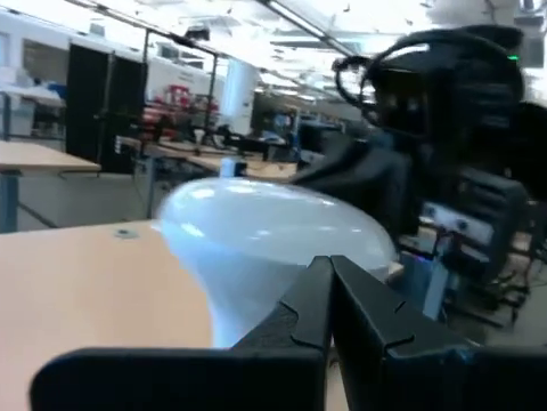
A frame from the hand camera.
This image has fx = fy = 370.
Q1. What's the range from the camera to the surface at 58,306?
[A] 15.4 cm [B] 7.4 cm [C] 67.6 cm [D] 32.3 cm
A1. C

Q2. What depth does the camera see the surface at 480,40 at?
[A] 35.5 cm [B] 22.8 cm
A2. B

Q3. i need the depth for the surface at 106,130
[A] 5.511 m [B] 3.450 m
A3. B

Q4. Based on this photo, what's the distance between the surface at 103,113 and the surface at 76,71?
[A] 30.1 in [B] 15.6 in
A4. B

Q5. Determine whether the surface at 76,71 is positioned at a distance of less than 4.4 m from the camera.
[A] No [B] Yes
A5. B

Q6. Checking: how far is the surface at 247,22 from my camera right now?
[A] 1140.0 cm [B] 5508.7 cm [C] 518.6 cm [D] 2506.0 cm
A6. C

